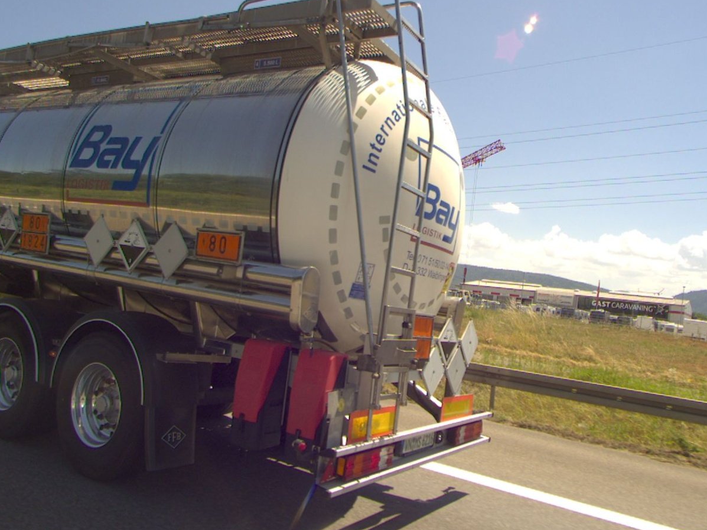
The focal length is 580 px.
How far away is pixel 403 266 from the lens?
3262 millimetres

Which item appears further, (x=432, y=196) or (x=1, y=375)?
(x=1, y=375)

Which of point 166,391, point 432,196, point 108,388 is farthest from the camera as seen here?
point 108,388

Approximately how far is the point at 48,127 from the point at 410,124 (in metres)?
3.71

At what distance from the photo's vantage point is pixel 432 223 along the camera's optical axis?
3172 mm

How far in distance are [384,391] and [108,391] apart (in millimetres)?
2082

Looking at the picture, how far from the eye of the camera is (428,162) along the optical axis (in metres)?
3.19

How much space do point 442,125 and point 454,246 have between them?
0.67 meters

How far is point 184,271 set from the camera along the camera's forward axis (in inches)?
156

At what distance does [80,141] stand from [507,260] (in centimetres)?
353

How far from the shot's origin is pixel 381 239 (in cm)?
323

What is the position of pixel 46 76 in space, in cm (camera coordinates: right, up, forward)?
(-327, 193, 659)

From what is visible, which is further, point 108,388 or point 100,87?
point 100,87

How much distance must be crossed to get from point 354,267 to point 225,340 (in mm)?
1030

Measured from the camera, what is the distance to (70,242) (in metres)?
4.65

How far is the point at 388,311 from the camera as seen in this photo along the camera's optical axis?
3.21 metres

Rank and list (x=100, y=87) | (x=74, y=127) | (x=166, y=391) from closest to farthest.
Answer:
(x=166, y=391), (x=74, y=127), (x=100, y=87)

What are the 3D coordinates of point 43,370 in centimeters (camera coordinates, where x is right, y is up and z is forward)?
(-241, -80, 464)

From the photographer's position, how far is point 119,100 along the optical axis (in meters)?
5.98

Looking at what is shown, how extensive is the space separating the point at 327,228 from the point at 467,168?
0.89 metres

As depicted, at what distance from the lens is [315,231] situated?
3.52 metres

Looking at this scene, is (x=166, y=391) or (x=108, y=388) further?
(x=108, y=388)

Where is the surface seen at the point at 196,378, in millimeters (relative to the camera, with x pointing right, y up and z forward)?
(-977, -682, 3664)
